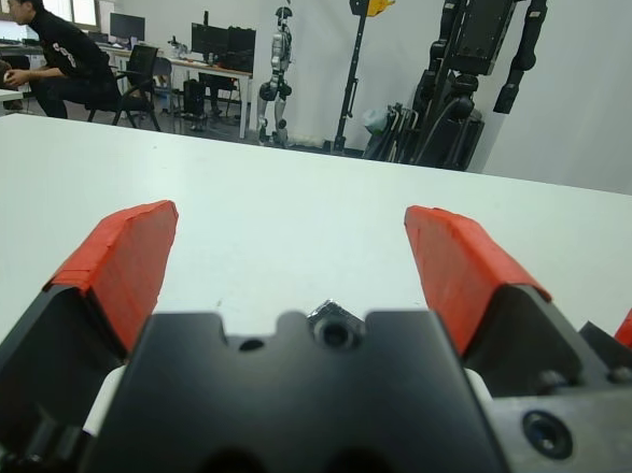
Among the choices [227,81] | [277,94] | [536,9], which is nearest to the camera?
[536,9]

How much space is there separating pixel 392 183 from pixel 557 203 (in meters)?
0.285

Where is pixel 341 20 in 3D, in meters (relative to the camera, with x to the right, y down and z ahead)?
(0.215, -1.820, 2.773)

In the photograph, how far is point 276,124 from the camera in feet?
9.054

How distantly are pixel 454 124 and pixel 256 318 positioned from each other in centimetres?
167.1

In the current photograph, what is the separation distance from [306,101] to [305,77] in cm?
20.1

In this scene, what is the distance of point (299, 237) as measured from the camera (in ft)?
1.063

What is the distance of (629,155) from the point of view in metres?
2.438

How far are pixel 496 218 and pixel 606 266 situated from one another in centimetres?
12.6

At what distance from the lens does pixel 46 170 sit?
1.197 feet

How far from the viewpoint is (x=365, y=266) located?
11.63 inches

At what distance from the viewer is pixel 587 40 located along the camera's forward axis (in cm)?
220.2

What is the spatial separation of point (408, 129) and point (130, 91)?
2.064 metres

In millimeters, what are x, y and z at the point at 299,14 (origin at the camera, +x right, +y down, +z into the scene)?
(-139, -1886, 2765)

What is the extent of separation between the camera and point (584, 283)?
0.335 m

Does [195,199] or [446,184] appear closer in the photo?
[195,199]

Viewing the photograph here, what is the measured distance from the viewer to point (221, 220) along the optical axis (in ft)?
1.064

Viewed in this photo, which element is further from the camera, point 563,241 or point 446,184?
point 446,184

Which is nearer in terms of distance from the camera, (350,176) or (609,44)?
(350,176)

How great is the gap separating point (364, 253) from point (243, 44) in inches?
133.96

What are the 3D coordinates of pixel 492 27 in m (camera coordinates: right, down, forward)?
(0.755, -0.897, 1.442)

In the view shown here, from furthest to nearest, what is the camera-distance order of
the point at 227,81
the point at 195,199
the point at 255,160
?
the point at 227,81 → the point at 255,160 → the point at 195,199

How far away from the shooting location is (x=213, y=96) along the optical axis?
338.5cm
